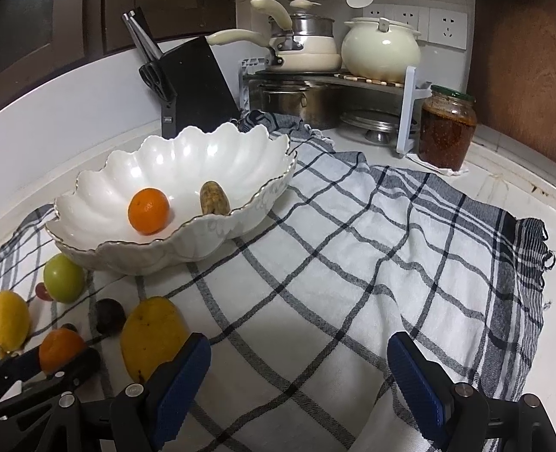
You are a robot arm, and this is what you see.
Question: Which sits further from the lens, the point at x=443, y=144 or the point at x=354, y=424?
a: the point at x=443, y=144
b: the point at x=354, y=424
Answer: a: the point at x=443, y=144

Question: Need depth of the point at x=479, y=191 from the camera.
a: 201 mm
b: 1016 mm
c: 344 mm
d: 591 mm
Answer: c: 344 mm

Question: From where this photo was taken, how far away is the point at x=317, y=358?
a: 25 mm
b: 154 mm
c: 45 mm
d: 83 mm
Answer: b: 154 mm

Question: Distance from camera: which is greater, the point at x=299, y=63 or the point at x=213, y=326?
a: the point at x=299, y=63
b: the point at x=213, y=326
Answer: a: the point at x=299, y=63

